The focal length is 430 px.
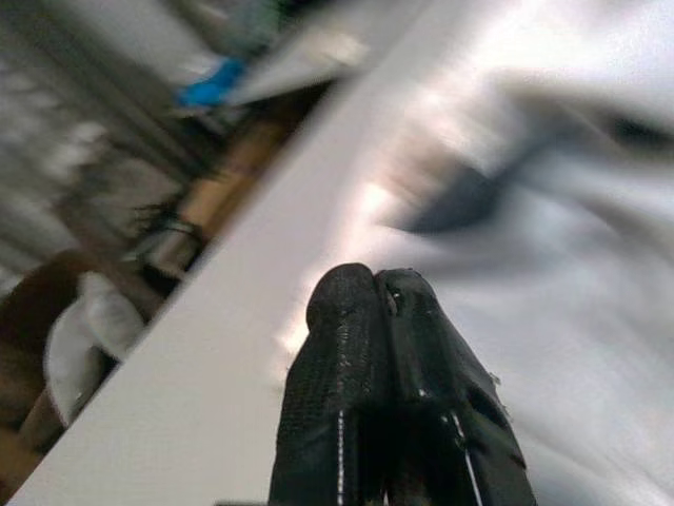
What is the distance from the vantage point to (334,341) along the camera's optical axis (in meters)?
0.07

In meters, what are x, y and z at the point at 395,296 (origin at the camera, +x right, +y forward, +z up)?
(0.010, 0.080, -0.008)

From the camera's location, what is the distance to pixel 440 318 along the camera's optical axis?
0.07 metres

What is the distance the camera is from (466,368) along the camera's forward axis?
2.57 inches

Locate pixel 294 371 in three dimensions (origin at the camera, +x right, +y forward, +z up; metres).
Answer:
(-0.007, 0.069, -0.019)

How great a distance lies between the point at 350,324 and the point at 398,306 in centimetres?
1.1

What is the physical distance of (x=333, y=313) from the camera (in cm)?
7.6

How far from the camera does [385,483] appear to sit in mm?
62

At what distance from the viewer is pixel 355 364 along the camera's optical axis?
0.211 ft

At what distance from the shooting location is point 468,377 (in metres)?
0.06

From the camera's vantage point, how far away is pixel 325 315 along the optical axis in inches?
3.01

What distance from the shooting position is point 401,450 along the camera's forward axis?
63 millimetres

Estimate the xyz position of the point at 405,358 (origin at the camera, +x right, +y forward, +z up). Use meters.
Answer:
(0.010, 0.066, -0.016)
